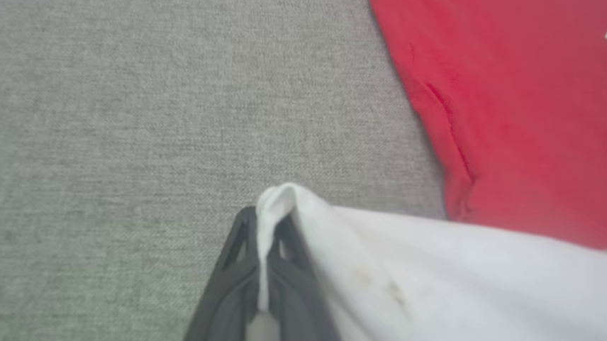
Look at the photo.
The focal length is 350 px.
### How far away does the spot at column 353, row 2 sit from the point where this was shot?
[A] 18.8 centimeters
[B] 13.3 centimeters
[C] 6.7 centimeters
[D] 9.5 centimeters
[A]

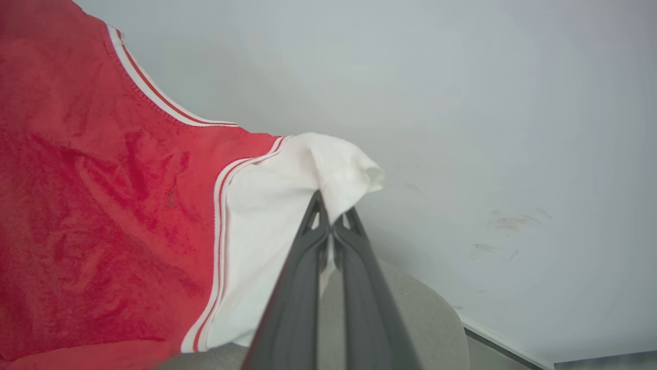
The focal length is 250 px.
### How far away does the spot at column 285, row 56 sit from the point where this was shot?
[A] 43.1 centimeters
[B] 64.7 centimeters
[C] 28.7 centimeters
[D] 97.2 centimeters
[A]

